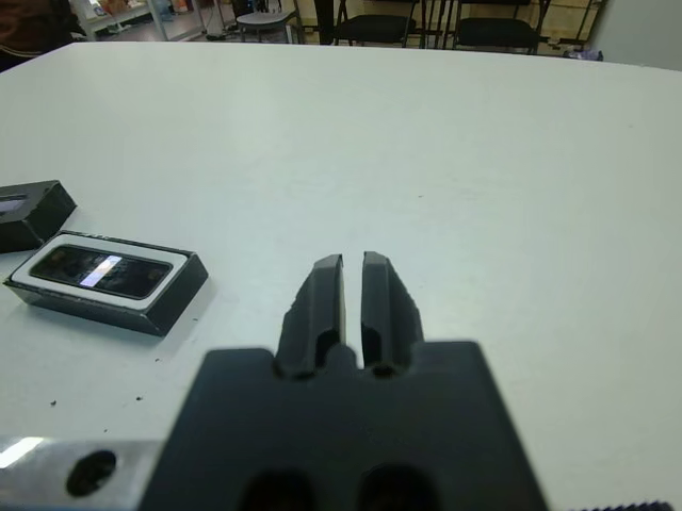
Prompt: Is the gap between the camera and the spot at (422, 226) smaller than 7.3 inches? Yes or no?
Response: No.

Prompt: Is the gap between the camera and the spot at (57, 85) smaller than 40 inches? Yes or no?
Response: Yes.

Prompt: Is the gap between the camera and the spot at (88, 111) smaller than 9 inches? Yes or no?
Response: No.

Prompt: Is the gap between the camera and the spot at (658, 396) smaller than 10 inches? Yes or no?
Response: Yes.

